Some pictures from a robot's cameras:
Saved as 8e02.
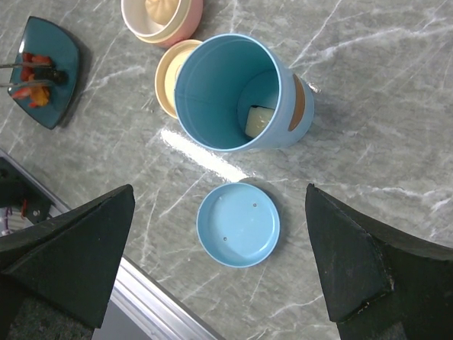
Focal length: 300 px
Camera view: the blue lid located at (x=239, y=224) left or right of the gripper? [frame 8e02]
Right.
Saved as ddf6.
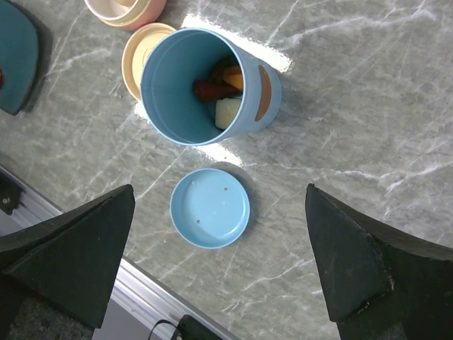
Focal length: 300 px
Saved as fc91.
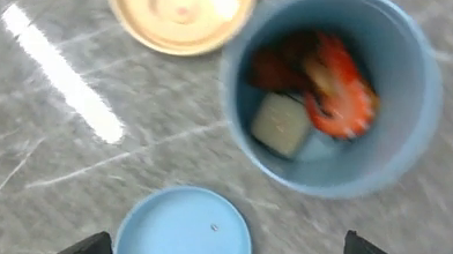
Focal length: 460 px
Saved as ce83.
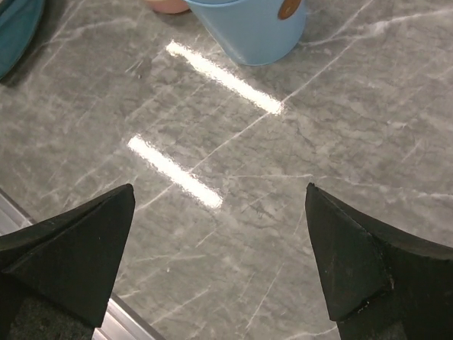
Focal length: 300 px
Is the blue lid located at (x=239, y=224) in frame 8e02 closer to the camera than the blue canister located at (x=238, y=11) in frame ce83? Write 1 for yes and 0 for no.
0
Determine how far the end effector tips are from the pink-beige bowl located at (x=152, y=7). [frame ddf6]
351 mm.
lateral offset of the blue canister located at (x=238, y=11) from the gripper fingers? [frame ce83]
12 mm to the right.
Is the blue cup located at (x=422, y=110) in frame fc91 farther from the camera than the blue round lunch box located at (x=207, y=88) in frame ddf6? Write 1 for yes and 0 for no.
0
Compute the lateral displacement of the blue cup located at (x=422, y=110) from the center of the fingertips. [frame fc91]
98 mm to the right.
